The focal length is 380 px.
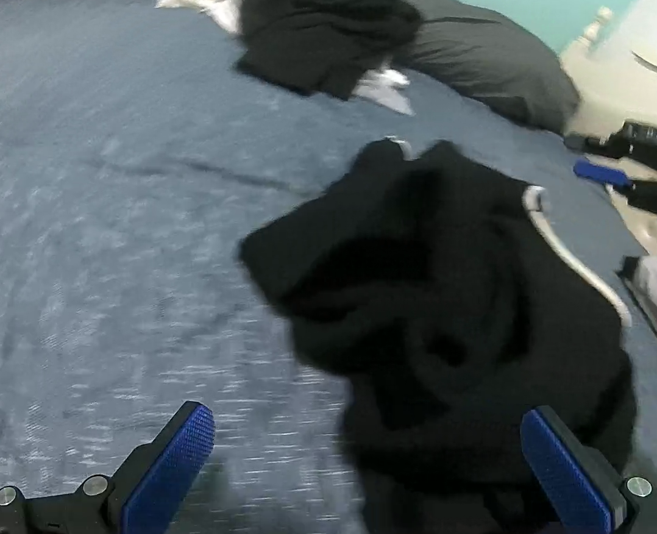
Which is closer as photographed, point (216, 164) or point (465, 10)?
point (216, 164)

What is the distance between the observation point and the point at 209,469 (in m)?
0.166

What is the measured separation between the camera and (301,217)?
0.799ft

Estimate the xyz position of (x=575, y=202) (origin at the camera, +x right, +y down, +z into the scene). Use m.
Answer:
(0.553, -0.158, 0.714)

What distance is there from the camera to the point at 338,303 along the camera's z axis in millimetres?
223

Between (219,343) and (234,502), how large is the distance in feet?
0.299

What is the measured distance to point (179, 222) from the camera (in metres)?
0.252

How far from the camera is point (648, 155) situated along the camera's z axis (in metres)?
0.170

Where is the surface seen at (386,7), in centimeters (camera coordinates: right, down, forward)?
(9.9, -52.0, 61.2)

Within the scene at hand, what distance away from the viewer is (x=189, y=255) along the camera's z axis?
238 millimetres

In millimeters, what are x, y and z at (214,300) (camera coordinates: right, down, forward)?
(-71, 20, 227)

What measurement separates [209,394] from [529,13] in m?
1.405

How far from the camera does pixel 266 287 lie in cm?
23.8

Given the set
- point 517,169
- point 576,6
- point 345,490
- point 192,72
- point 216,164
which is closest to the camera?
point 345,490

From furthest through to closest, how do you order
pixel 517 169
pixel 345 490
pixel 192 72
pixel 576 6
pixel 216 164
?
1. pixel 576 6
2. pixel 517 169
3. pixel 192 72
4. pixel 216 164
5. pixel 345 490

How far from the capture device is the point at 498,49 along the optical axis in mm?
814

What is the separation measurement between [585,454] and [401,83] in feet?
2.480

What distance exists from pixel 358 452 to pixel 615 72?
4.573 ft

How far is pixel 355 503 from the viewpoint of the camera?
0.593ft

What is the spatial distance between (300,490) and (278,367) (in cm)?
7.4

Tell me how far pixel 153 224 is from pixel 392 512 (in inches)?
9.42

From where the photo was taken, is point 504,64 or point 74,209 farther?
point 504,64
